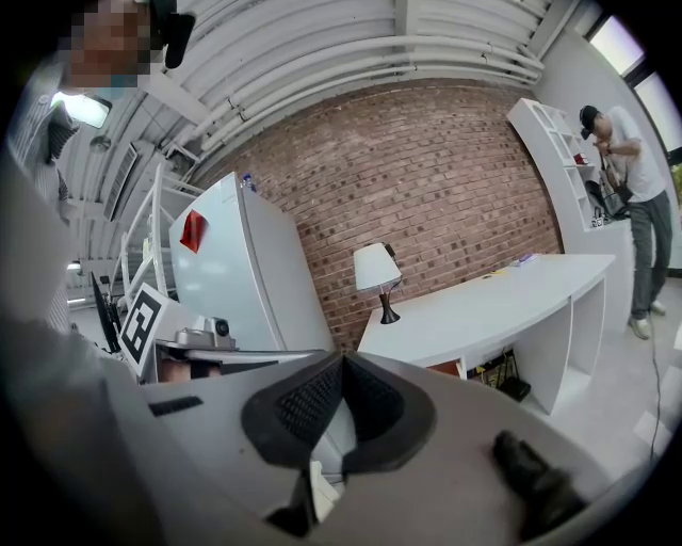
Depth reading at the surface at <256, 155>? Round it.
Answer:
115 cm
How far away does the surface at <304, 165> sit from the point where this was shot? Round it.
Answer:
108 cm
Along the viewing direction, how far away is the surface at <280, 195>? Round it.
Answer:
112 cm
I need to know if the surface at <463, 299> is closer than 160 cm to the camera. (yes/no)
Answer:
yes
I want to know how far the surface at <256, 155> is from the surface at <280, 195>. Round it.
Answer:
55 cm
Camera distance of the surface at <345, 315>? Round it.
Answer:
108 cm
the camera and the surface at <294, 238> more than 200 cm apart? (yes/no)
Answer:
no
